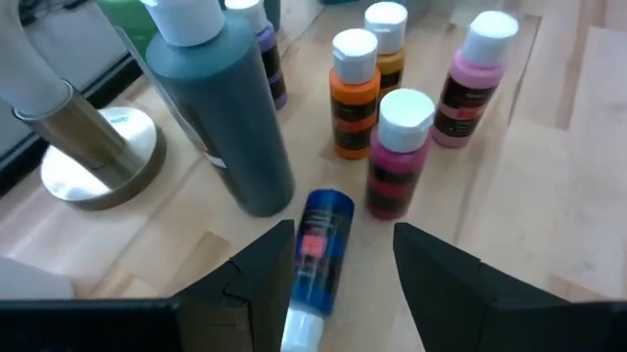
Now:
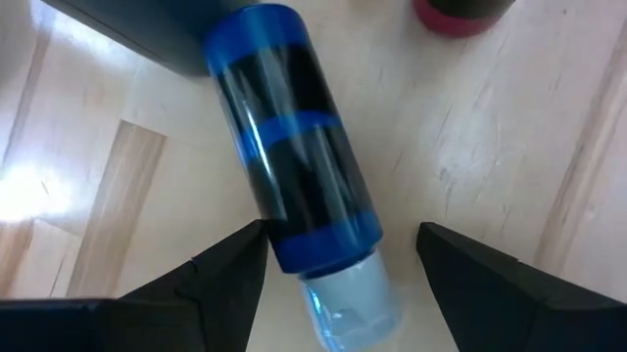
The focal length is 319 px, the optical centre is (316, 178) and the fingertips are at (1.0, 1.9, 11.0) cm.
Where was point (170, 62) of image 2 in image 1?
[249, 205]
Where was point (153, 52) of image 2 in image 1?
[243, 197]
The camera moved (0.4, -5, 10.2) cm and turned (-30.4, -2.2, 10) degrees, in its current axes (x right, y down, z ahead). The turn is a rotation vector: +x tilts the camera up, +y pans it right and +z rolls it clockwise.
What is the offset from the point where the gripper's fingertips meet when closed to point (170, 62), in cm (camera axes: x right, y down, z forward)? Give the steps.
Same point in image 1: (249, 205)
Lens distortion: small
Without the rotation = (249, 205) rotated by (30.4, 2.2, -10) degrees = (247, 39)
Disparity in x = 247 - 170 = 77 px
Pixels from centre = 247 - 316 = -69 px
Depth = (focal length · move right - pixels from centre · move ahead) / disparity = (319 · 0.4 - (-69) · 10.2) / 77 = (127.6 - (-703.8)) / 77 = 831.4 / 77 = 10.8 cm
Right of the camera = (x - centre x) · depth / focal length = (170 - 316) · 10.8 / 319 = -4.9 cm
Down from the camera = (y - centre y) · depth / focal length = (62 - 178) · 10.8 / 319 = -3.9 cm
Offset = (right, down, depth) - fingertips = (-4.9, -3.9, 10.8) - (1.0, 1.9, 11.0) = (-5.9, -5.8, -0.2) cm
Between the fingers? no
